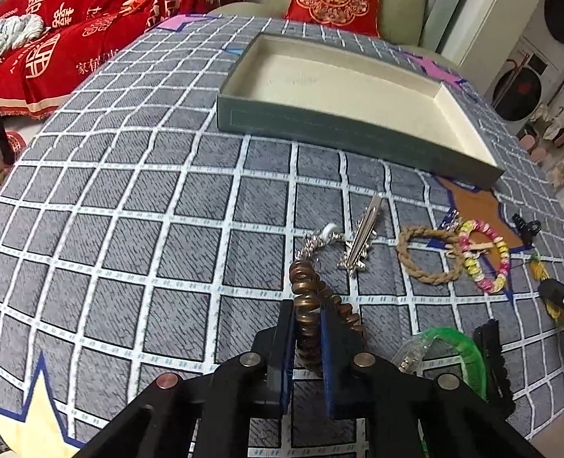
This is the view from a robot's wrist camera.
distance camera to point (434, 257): 17.4 cm
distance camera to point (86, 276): 13.1 cm
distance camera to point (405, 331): 14.0 cm
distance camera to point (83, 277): 13.0 cm
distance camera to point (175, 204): 16.8 cm
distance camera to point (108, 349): 11.2 cm
